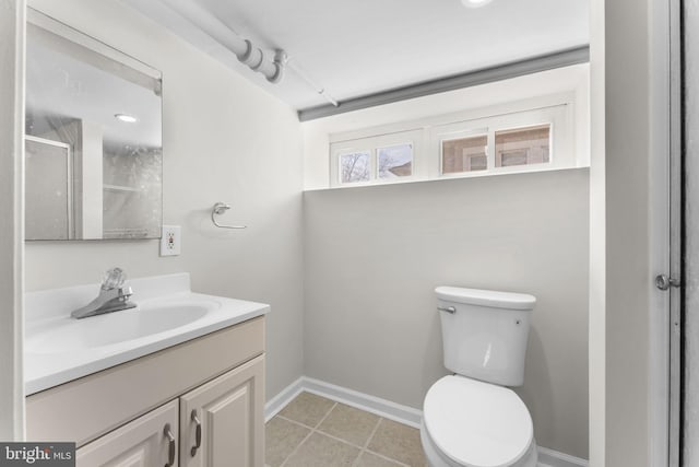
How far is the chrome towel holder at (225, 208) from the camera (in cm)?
142.8
